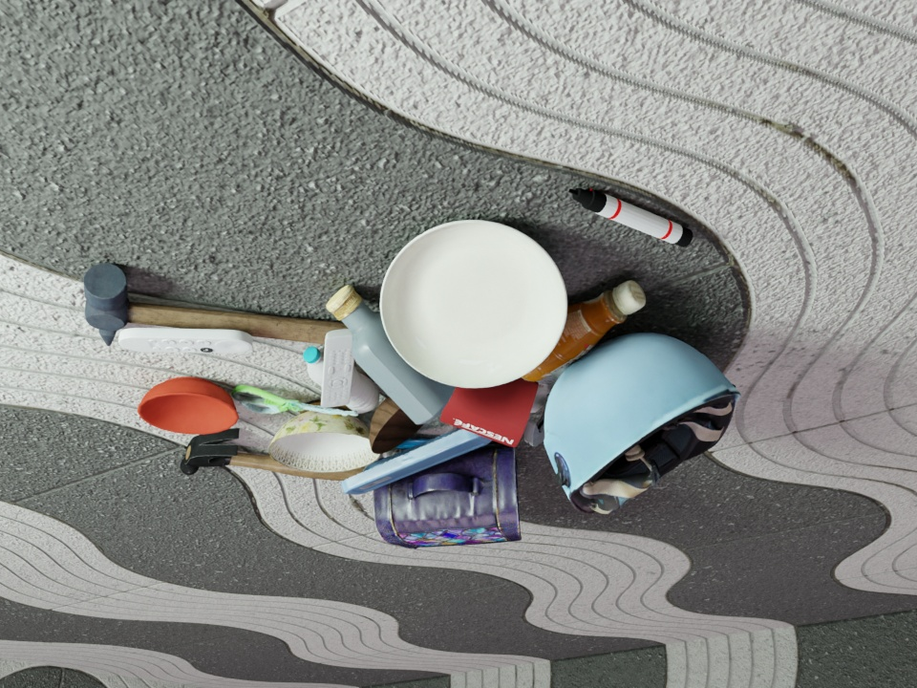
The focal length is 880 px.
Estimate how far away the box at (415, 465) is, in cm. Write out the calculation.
Opposite edges: (342, 489), (480, 435)
Actual size: about 19.8 cm
Size in pixels = sqrt((480 - 342)^2 + (489 - 435)^2) = 148 px
Depth = focal length * actual size / size in pixels = 880 * 19.8 / 148 = 117.7 cm
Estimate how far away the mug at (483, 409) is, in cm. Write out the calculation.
Opposite edges: (452, 392), (529, 417)
Actual size: about 9.8 cm
Size in pixels = sqrt((529 - 452)^2 + (417 - 392)^2) = 81 px
Depth = focal length * actual size / size in pixels = 880 * 9.8 / 81 = 106.5 cm
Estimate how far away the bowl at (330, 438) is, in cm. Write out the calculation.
Opposite edges: (269, 442), (379, 456)
Actual size: about 14.6 cm
Size in pixels = sqrt((379 - 269)^2 + (456 - 442)^2) = 111 px
Depth = focal length * actual size / size in pixels = 880 * 14.6 / 111 = 115.7 cm
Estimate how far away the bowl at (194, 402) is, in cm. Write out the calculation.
Opposite edges: (137, 406), (237, 411)
Actual size: about 12.5 cm
Size in pixels = sqrt((237 - 137)^2 + (411 - 406)^2) = 100 px
Depth = focal length * actual size / size in pixels = 880 * 12.5 / 100 = 110.0 cm
